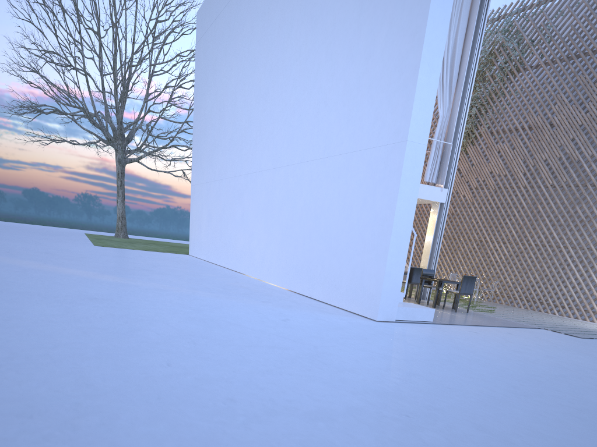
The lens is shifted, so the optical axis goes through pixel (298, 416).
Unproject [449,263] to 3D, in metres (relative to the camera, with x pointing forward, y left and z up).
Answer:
(8.28, -2.61, 2.64)

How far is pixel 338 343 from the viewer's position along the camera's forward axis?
3.04m

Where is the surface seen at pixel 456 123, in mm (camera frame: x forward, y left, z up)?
(5889, -1943, 3603)

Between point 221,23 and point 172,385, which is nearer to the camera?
point 172,385

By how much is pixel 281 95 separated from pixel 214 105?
3242mm

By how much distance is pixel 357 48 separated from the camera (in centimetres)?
423

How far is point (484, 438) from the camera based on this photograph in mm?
1710

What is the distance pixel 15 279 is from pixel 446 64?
5319 mm

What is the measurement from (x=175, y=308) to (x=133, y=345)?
4.29 feet

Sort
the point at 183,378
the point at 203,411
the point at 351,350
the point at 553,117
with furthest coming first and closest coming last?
the point at 553,117 > the point at 351,350 > the point at 183,378 > the point at 203,411

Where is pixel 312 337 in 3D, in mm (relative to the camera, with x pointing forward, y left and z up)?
(3125, -89, 510)

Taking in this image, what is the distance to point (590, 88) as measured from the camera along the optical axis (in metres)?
6.13

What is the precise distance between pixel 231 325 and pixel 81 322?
92 cm

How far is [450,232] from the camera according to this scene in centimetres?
823

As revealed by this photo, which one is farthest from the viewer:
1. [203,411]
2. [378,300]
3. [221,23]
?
[221,23]

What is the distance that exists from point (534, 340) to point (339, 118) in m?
2.76

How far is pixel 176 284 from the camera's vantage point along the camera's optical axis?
5.04 m

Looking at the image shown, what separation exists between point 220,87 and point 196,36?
2.28 metres

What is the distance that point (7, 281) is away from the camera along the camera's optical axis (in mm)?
3900

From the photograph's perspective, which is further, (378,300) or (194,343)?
(378,300)

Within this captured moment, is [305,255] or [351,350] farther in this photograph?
[305,255]

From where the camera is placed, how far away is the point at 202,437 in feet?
4.72

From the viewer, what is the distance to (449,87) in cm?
577
